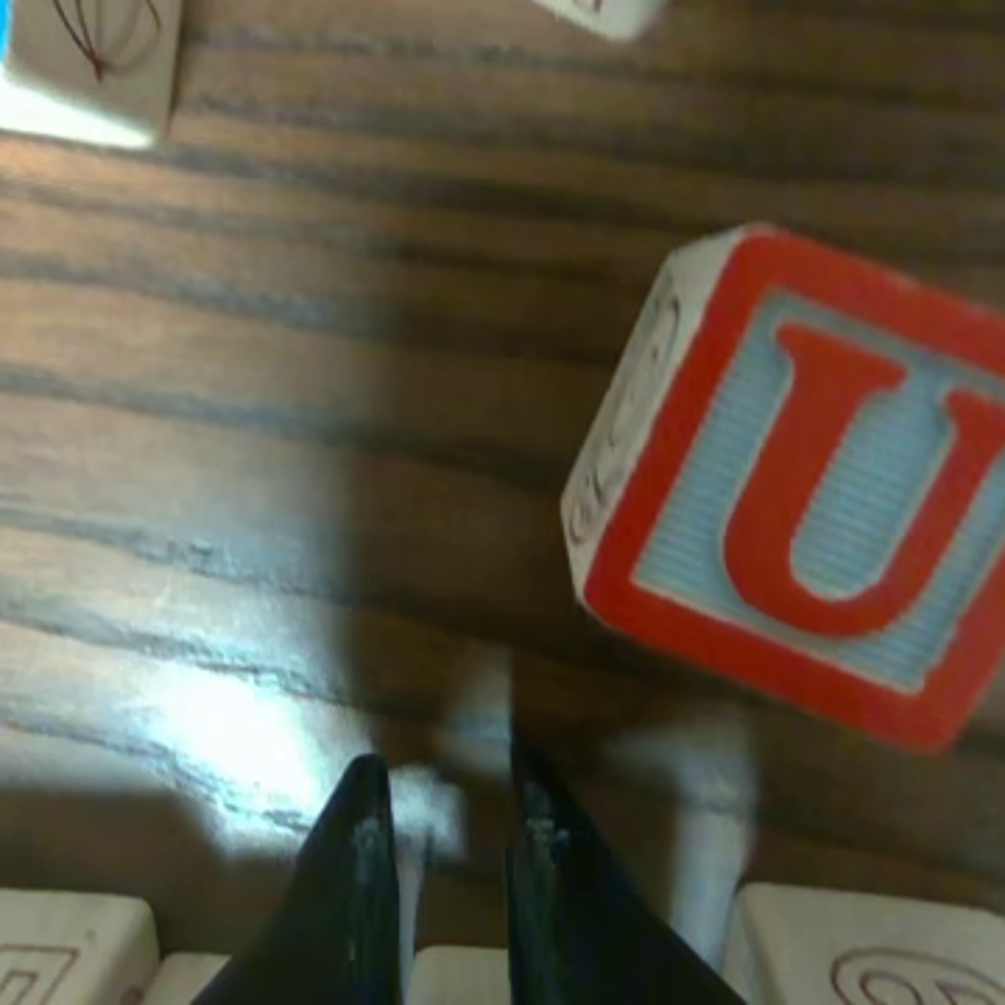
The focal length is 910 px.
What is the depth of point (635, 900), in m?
0.064
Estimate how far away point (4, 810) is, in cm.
11.1
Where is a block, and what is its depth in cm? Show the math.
Pixel: (858, 445)
Endpoints: (757, 686), (926, 285)
Span in the image = √((926 − 757)² + (686 − 285)²) = 435 px
True span ≈ 3.0 cm
Depth = focal length × true span ÷ span in the image = 910 × 3.0 ÷ 435 = 6.3 cm
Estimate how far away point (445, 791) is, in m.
0.104
